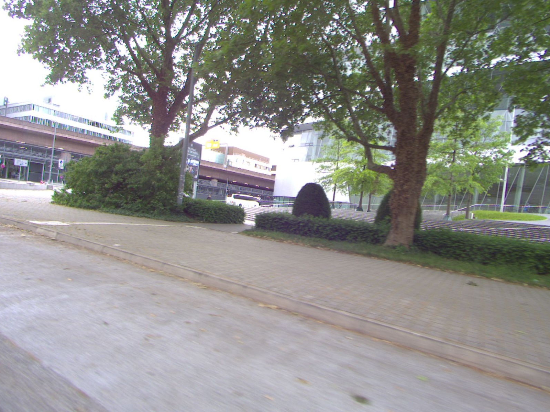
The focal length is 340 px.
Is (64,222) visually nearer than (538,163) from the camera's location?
Yes

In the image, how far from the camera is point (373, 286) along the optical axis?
644 cm

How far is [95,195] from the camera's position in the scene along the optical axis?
1759 centimetres

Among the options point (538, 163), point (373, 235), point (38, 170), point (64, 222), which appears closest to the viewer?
point (64, 222)

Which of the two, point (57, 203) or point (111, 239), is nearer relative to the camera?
point (111, 239)

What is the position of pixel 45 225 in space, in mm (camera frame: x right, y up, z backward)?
(-6412, -529, -9645)

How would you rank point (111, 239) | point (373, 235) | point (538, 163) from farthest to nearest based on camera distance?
point (538, 163) > point (373, 235) > point (111, 239)

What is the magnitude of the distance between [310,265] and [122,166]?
13.6 m

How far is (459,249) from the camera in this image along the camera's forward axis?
11990mm

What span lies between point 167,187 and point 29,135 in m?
75.0

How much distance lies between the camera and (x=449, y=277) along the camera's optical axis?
9.03 meters

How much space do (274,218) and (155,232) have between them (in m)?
6.28

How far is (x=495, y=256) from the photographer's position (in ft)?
37.5

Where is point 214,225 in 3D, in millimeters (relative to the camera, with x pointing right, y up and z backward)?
(-3043, -969, -17121)

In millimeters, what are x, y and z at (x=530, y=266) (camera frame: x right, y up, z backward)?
(8311, -1891, -10769)

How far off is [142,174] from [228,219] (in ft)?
16.6

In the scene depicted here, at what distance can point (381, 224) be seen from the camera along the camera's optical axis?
14.0 m

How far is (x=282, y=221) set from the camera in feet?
51.0

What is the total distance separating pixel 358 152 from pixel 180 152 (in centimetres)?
2461

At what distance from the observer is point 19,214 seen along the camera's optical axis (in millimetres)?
11535

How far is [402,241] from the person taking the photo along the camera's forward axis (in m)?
12.2

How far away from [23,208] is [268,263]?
1121cm

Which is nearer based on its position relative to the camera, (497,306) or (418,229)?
(497,306)
